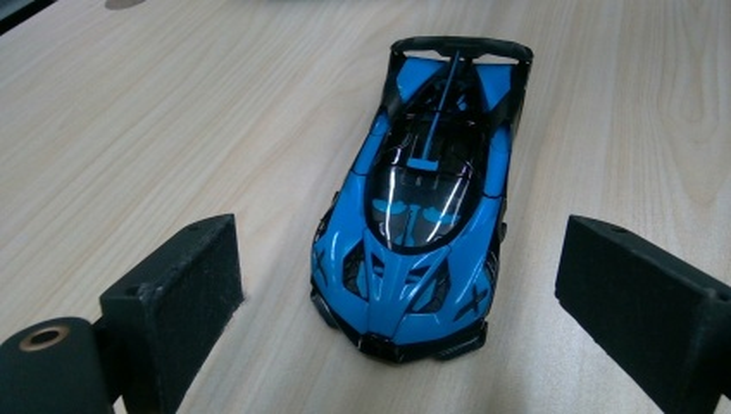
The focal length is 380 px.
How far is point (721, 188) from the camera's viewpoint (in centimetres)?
15.6

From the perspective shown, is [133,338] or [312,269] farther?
[312,269]

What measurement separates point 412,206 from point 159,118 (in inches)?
7.27

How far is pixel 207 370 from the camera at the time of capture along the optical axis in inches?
5.57

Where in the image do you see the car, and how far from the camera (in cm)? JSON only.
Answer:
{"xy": [423, 207], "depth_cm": 14.3}

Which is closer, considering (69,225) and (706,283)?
(706,283)

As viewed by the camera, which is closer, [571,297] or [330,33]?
[571,297]

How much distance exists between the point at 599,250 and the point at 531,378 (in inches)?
2.53

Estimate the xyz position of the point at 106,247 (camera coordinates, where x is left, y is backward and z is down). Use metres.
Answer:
(0.128, -0.183, 0.020)

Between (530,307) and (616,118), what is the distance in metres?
0.115

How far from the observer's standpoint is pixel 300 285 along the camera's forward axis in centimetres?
15.7

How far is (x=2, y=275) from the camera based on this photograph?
0.181 meters

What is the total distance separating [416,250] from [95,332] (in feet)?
0.318

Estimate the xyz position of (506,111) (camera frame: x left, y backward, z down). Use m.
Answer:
(-0.060, -0.161, -0.041)

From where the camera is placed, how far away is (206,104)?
9.38 inches

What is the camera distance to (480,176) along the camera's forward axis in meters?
0.147

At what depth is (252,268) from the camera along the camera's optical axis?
0.165 m

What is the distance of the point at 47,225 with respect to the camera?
0.197 metres
